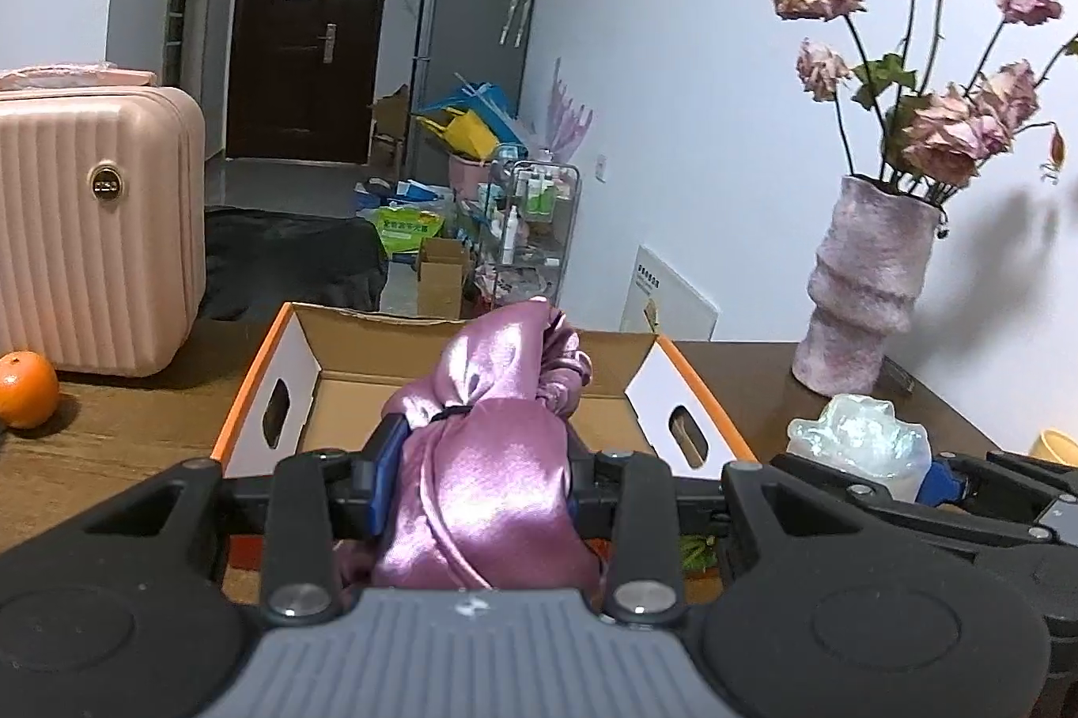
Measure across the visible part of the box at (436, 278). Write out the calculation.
True span ≈ 17.6 cm
Edge pixels: (417, 276), (465, 281)
Span in pixels = sqrt((465 - 417)^2 + (281 - 276)^2) = 48 px
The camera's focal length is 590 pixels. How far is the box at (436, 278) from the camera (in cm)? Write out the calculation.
Depth = focal length * true span / span in pixels = 590 * 17.6 / 48 = 216.3 cm
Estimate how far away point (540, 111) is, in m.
2.571
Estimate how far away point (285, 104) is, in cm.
442.2
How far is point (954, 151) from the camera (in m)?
0.328
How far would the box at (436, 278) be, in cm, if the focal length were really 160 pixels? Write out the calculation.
Depth = focal length * true span / span in pixels = 160 * 17.6 / 48 = 58.7 cm
